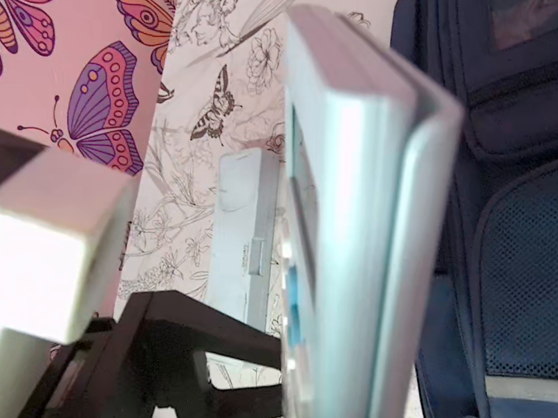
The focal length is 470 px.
| measured depth of the pale blue calculator seen at (357, 273) | 61 millimetres |
| more remote of the spot at (199, 59) and the pale blue case seen at (247, 230) | the spot at (199, 59) |
| foreground pick, the spot at (247, 331) vs the spot at (98, 199) | the spot at (98, 199) |
| the spot at (550, 24) distance from lens | 245 millimetres |
